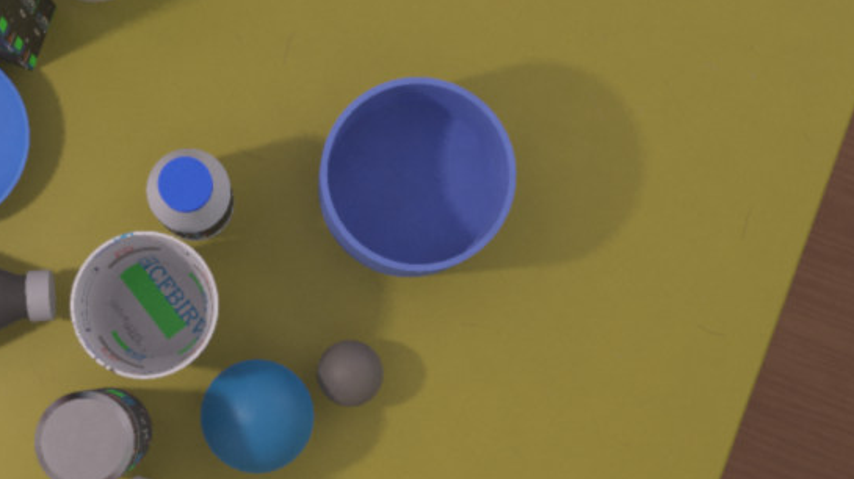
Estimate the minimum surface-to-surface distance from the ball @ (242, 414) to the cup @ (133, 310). 2 centimetres
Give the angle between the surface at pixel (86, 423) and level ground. 0°
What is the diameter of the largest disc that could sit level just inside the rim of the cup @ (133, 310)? 8 centimetres
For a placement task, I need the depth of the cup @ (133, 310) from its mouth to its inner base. 10 centimetres
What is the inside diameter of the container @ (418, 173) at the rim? 10 centimetres
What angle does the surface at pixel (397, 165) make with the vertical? 90°
